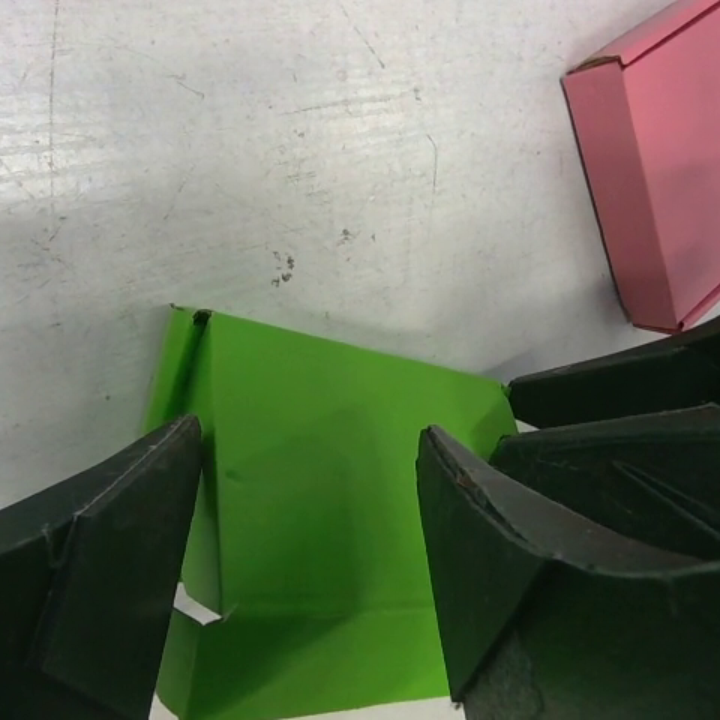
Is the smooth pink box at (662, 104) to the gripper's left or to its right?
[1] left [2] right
[2]
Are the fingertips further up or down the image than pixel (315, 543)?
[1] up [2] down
[1]
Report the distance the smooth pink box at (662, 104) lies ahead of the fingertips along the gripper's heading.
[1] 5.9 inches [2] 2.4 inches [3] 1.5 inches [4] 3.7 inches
[1]
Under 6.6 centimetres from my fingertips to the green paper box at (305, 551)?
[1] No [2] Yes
[2]
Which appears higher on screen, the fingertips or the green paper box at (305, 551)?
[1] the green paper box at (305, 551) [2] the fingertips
[2]
